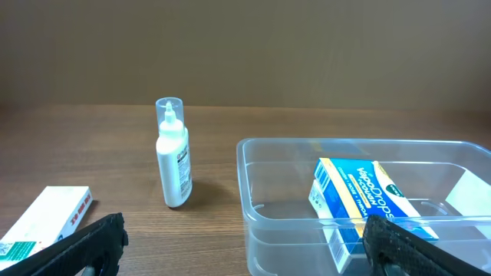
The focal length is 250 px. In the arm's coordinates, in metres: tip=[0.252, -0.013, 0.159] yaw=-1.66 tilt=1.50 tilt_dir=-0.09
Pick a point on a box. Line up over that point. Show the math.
Box: at (360, 201)
Where the gripper would land: below the picture
Error right in the picture ≈ 0.120 m
Error up in the picture ≈ 0.119 m
Picture right, in the arm's axes = (cos(yaw), sin(yaw)) = (cos(-1.66), sin(-1.66)) = (-0.089, -0.996)
Picture up, in the arm's axes = (-sin(yaw), cos(yaw)) = (0.996, -0.089)
Move = error right × picture right + error up × picture up = 0.120 × (-0.089, -0.996) + 0.119 × (0.996, -0.089) = (0.108, -0.130) m
New position = tip + move = (0.252, -0.013) + (0.108, -0.130) = (0.360, -0.143) m
Length of the move = √(0.108² + (-0.130)²) = 0.169 m
Lined up to begin with (within 0.02 m)? 0.169 ≥ 0.02, so no
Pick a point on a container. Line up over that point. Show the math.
Container: at (285, 231)
Where the gripper would land: below the picture
Error right in the picture ≈ 0.038 m
Error up in the picture ≈ 0.073 m
Picture right, in the arm's axes = (cos(yaw), sin(yaw)) = (cos(-1.66), sin(-1.66)) = (-0.089, -0.996)
Picture up, in the arm's axes = (-sin(yaw), cos(yaw)) = (0.996, -0.089)
Move = error right × picture right + error up × picture up = 0.038 × (-0.089, -0.996) + 0.073 × (0.996, -0.089) = (0.069, -0.044) m
New position = tip + move = (0.252, -0.013) + (0.069, -0.044) = (0.321, -0.057) m
Length of the move = √(0.069² + (-0.044)²) = 0.082 m
Lined up to begin with (within 0.02 m)? 0.082 ≥ 0.02, so no
